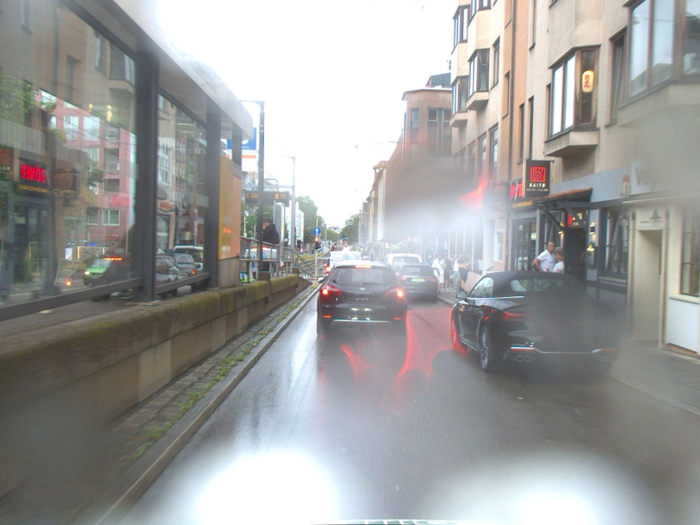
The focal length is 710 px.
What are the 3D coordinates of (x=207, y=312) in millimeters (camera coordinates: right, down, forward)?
(-1832, 608, 9105)

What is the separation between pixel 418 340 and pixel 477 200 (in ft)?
63.6

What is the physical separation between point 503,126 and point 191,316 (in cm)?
2016

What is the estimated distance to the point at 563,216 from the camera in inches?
734

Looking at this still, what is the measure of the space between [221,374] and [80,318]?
2.86 metres

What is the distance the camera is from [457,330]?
42.6 ft

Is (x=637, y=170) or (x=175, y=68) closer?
(x=175, y=68)

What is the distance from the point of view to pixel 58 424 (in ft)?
15.4

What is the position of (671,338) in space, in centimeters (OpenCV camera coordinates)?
(560, 126, 1220)

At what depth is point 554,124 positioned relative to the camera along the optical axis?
18.2m

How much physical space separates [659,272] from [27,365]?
489 inches

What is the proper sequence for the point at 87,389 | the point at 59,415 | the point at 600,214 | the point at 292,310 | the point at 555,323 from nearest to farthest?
the point at 59,415 < the point at 87,389 < the point at 555,323 < the point at 600,214 < the point at 292,310

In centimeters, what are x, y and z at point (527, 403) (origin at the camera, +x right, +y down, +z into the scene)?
(201, 152, 796)

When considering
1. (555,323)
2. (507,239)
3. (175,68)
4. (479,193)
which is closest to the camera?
(175,68)

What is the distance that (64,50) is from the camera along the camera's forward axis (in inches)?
281

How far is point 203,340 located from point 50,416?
15.9ft

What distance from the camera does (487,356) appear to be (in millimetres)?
9908

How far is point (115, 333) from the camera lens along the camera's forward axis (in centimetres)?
553

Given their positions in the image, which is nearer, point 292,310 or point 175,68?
point 175,68

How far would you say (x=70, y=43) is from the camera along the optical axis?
6864mm

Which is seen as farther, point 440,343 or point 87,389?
point 440,343

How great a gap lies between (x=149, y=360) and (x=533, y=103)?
705 inches

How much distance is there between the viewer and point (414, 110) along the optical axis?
7141 centimetres
